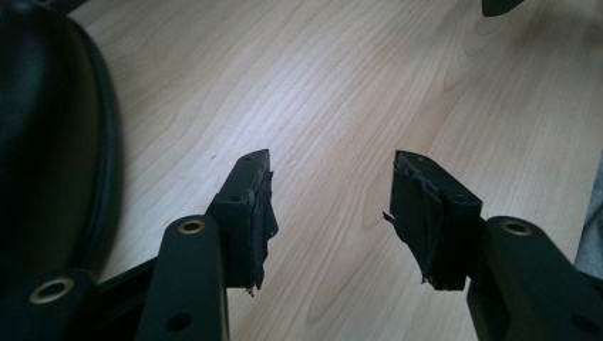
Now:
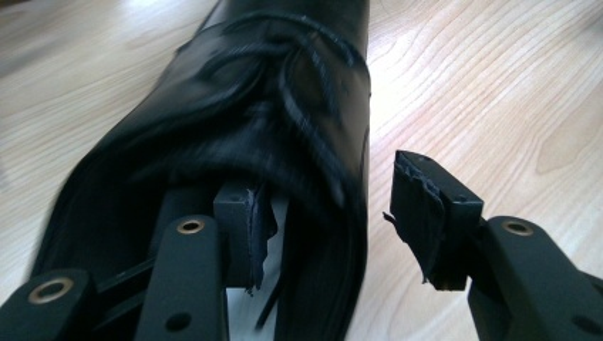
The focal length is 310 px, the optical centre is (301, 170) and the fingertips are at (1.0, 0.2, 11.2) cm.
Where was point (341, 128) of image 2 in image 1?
out of view
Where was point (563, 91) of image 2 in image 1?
[384, 122]
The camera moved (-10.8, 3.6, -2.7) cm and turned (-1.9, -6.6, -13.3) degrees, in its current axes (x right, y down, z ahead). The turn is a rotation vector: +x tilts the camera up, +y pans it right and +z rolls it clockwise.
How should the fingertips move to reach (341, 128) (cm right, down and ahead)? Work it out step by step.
Match in image 1: out of view, so can't triangulate
Estimated depth ≈ 10.5 cm
Right of the camera = (x - centre x) * depth / focal length = (341 - 301) * 10.5 / 310 = 1.4 cm
Down from the camera = (y - centre y) * depth / focal length = (128 - 170) * 10.5 / 310 = -1.4 cm
From the fingertips = (right, down, depth) - fingertips = (1.4, -1.4, 10.5) - (1.0, 0.2, 11.2) = (0.4, -1.6, -0.7) cm
Is that point where the fingertips would close? maybe
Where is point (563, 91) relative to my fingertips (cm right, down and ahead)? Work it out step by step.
Match in image 1: (384, 122)
Lens distortion: small
Without the rotation = (384, 122) rotated by (1.9, 6.6, 13.3) degrees = (434, 135)
Shift in x = 434 - 563 = -129 px
Pixels from centre = 434 - 301 = 133 px
Depth = (focal length * move right - pixels from centre * move ahead) / shift = (310 * (-10.8) - 133 * (-2.7)) / (-129) = (-3348 - (-359.1)) / (-129) = -2988.9 / (-129) = 23.2 cm
Right of the camera ≈ 19.9 cm
Down from the camera ≈ -6.0 cm
From the fingertips = (right, down, depth) - fingertips = (19.9, -6.0, 23.2) - (1.0, 0.2, 11.2) = (18.9, -6.2, 12.0) cm
Is that point where the fingertips would close? no
